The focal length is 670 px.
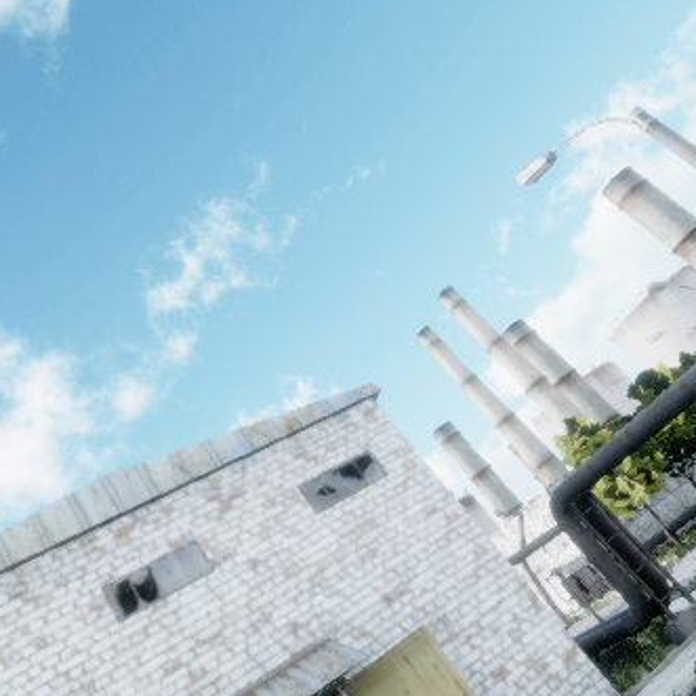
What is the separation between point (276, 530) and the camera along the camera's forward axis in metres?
19.0

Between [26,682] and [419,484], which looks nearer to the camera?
[26,682]

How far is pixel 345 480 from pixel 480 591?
7388mm

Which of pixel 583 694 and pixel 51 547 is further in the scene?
pixel 583 694

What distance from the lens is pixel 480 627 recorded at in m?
19.0

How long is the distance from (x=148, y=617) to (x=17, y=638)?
3208mm

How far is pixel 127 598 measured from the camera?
2505 cm

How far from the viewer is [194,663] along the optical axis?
52.5ft

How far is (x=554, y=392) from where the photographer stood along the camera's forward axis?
2926 inches

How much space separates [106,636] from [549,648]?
12.1 m

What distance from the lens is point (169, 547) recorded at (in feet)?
58.0

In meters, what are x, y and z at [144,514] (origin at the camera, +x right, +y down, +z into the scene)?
(-5.82, 4.78, 18.07)

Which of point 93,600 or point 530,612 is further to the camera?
point 530,612

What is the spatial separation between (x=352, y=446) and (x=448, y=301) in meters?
60.2

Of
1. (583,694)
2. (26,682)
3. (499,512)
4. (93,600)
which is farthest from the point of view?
(499,512)

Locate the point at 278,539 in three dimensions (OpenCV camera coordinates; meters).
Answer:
(-2.08, 5.56, 18.83)

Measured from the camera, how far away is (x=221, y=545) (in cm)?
1820

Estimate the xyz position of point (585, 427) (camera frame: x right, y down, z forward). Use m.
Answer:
(14.86, 5.50, 46.37)

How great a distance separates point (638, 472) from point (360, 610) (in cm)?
3260

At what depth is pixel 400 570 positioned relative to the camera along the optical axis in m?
19.4

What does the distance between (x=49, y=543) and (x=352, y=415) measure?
10.3 m

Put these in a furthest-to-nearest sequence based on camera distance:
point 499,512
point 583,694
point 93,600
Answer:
point 499,512
point 583,694
point 93,600

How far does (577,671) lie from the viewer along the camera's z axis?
1906 centimetres
